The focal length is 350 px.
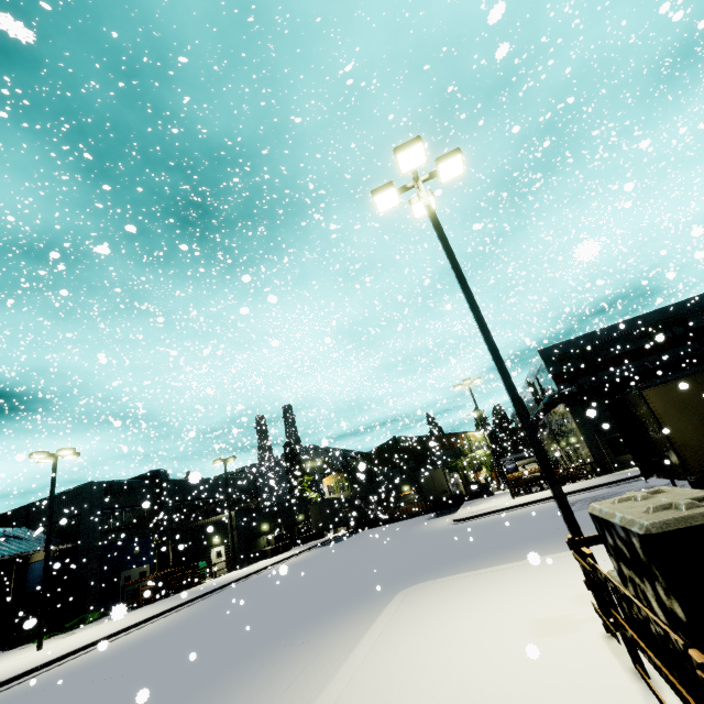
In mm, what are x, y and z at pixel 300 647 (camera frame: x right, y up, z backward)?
(-1281, -7394, -8812)

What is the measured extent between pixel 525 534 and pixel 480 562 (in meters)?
3.91

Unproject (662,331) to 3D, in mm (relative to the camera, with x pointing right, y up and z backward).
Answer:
(25395, 1663, -28766)

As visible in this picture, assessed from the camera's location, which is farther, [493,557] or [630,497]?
[493,557]

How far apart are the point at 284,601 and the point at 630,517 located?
50.9ft

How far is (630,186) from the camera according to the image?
20.4 feet

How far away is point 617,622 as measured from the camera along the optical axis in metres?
4.12

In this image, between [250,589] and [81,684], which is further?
[250,589]

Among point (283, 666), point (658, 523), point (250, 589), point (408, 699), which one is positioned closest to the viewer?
point (658, 523)

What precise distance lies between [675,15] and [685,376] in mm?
10415

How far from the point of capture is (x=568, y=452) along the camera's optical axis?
3653 cm

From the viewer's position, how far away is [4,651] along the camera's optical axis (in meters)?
21.8

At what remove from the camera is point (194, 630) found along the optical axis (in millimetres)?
13883

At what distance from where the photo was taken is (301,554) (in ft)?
107

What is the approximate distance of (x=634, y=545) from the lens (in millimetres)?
3260

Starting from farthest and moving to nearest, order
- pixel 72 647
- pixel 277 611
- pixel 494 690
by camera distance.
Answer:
pixel 72 647 → pixel 277 611 → pixel 494 690

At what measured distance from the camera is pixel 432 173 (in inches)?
362

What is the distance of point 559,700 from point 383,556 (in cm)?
1694

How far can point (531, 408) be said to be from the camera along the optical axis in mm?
46344

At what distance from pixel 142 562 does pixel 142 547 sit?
127cm

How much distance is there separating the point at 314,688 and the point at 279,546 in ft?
110

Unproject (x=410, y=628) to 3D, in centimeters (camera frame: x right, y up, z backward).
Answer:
(122, -574, -731)

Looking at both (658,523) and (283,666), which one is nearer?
(658,523)
